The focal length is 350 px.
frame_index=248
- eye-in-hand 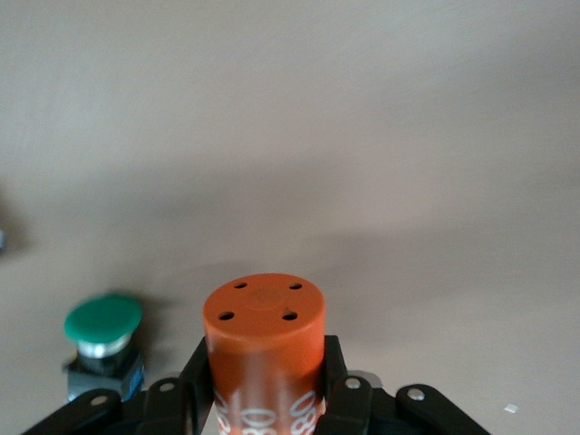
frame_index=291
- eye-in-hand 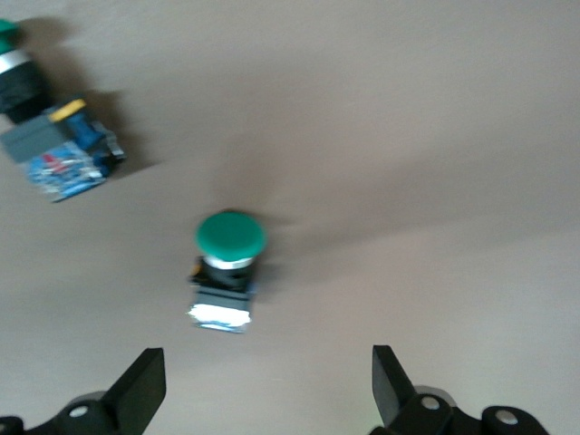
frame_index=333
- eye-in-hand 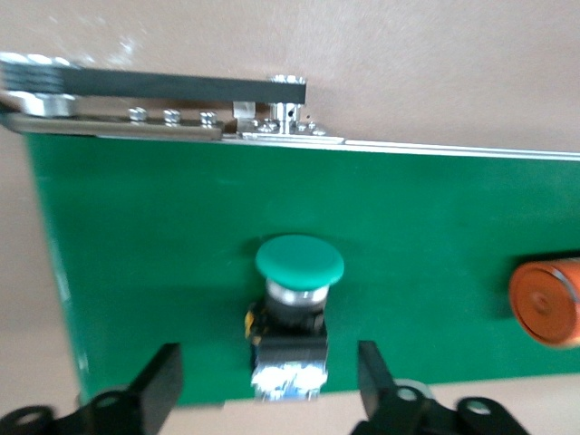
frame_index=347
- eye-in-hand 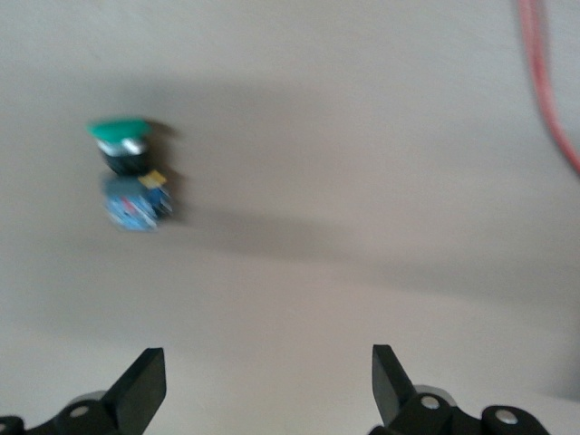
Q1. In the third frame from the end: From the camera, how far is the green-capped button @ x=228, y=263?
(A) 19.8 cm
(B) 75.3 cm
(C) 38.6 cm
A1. (A) 19.8 cm

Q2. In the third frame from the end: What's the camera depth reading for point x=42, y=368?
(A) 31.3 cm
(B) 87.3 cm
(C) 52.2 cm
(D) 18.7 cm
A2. (A) 31.3 cm

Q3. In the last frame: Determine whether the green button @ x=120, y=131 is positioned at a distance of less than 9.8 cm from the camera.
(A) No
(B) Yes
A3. (A) No

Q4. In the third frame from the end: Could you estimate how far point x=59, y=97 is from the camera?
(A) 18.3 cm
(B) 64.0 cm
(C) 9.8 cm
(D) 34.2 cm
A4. (A) 18.3 cm

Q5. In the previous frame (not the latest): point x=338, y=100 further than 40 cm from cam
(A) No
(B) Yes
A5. (A) No

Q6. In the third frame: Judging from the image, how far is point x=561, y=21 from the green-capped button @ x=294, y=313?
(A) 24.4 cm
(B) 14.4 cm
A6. (A) 24.4 cm

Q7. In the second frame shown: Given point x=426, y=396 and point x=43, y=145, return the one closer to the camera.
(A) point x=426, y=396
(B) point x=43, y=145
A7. (A) point x=426, y=396

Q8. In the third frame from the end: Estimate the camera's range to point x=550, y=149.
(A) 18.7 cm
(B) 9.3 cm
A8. (A) 18.7 cm

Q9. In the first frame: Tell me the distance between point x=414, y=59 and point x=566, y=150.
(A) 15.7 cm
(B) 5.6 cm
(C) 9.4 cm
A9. (C) 9.4 cm

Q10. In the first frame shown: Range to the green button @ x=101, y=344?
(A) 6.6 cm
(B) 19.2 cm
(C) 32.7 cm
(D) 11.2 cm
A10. (B) 19.2 cm

